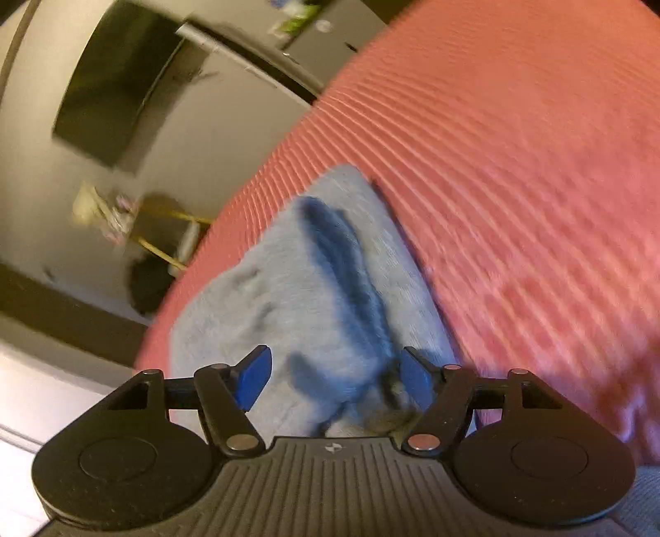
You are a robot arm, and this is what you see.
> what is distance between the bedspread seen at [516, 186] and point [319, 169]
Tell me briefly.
Straight line: 25.5 centimetres.
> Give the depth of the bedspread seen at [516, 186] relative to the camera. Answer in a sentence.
That's 16.6 centimetres.
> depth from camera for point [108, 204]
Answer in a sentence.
The camera is 147.3 centimetres from point [108, 204].
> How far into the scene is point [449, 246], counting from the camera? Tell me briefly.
Depth: 19.2 centimetres.
